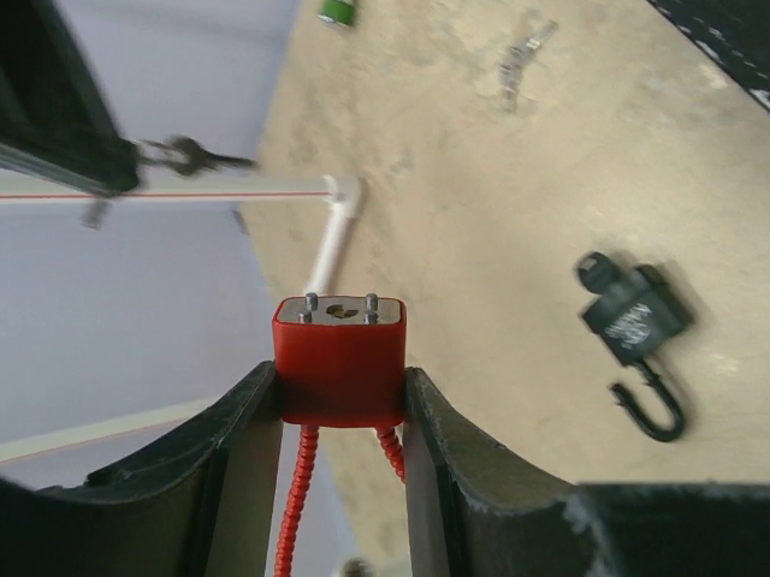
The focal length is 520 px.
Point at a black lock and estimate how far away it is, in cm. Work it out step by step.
Location: (638, 315)
Endpoints: (614, 354), (690, 322)
Apparent span = √((690 - 614)² + (354 - 322)²) = 82 px
Physical span ≈ 5.0 cm
Distance from the camera = focal length · physical span / apparent span = 520 · 5.0 / 82 = 31.7 cm
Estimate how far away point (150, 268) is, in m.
0.92
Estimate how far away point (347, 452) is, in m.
0.75
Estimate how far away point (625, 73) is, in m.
0.35
